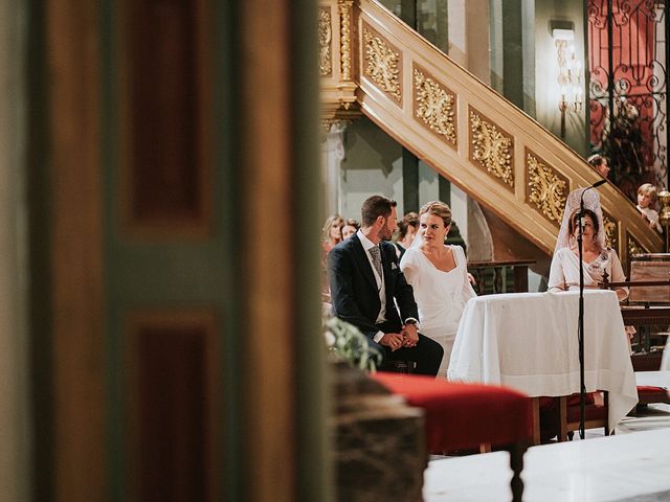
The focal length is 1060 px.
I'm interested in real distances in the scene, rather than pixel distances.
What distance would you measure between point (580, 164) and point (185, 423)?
8.95 meters

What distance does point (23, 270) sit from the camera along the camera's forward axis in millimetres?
1777

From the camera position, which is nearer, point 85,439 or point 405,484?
point 85,439

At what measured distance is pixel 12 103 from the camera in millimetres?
1823

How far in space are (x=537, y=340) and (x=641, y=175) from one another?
9.82 metres

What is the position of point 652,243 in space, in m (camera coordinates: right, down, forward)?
(3.11, -0.08, 10.41)

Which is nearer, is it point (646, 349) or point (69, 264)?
point (69, 264)

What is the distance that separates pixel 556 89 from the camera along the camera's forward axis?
38.8 ft

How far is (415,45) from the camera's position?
34.6ft

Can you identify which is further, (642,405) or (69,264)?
(642,405)

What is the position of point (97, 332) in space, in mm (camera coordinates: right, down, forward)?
(-399, 136, 1787)

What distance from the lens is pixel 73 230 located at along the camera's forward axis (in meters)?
1.79

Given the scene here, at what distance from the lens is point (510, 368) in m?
6.16

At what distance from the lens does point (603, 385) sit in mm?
6562

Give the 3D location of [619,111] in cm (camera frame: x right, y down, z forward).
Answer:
(380, -187, 1423)

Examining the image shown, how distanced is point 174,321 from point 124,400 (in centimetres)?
16

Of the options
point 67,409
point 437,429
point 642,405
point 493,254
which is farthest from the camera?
point 493,254

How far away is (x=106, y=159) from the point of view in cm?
182

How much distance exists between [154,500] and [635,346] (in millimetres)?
9557

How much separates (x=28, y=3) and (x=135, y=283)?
503 mm

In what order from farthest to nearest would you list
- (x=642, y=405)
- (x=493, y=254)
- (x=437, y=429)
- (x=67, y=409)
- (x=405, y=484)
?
1. (x=493, y=254)
2. (x=642, y=405)
3. (x=437, y=429)
4. (x=405, y=484)
5. (x=67, y=409)

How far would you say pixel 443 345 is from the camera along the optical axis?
279 inches

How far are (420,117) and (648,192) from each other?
251 cm
